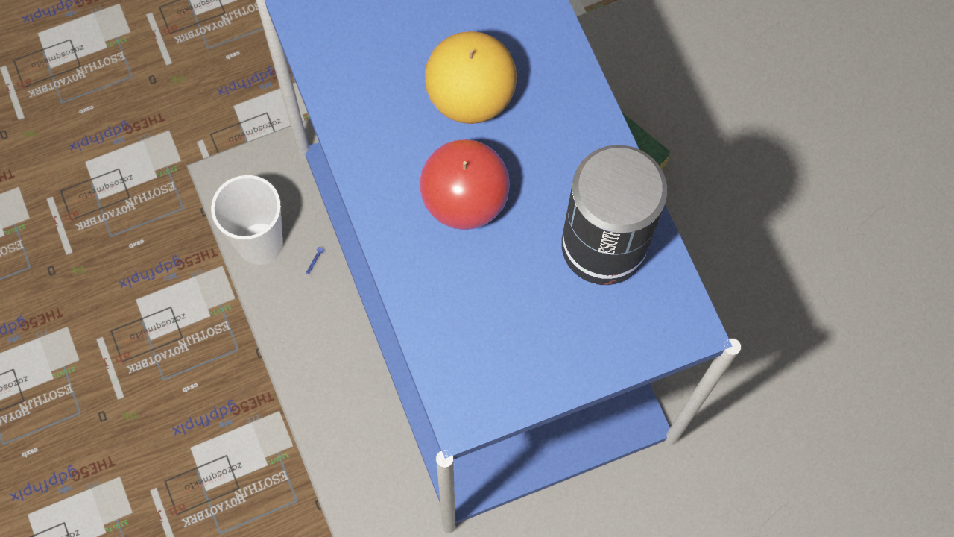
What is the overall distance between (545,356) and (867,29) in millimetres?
681

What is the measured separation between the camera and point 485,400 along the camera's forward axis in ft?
3.379

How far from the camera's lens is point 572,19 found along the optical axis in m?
1.136

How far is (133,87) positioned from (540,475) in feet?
4.312

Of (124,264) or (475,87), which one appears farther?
(124,264)

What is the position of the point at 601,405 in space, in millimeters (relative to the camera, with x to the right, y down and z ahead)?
(121, 134, 1350)

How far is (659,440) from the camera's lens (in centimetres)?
133.9

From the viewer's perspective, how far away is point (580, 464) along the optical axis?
1330 millimetres

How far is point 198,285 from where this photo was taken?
223.8 centimetres

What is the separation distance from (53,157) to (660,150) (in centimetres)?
126.2

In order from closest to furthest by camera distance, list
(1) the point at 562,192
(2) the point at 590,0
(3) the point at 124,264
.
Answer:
(1) the point at 562,192
(3) the point at 124,264
(2) the point at 590,0

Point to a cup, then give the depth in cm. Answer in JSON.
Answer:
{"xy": [250, 216], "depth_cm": 140.3}

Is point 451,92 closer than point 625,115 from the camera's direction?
Yes

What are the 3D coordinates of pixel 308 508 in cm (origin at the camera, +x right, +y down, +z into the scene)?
(-25.8, 36.8, 212.2)

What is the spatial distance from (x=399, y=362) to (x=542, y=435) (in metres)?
0.158

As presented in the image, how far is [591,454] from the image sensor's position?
1.334 metres

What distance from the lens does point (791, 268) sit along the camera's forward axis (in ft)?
4.644

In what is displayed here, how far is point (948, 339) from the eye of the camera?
54.80 inches
